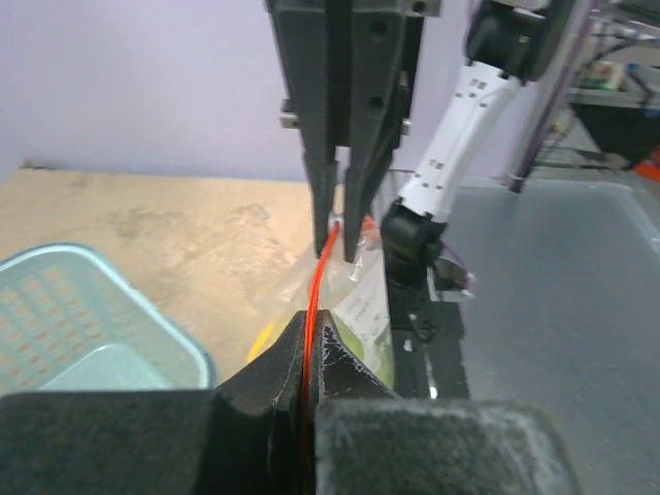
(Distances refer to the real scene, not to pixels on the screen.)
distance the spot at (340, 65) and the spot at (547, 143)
28.7 inches.
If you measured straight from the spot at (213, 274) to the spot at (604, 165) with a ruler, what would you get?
35.0 inches.
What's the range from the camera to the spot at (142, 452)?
1.2 inches.
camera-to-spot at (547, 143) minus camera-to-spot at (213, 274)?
5.0 inches.
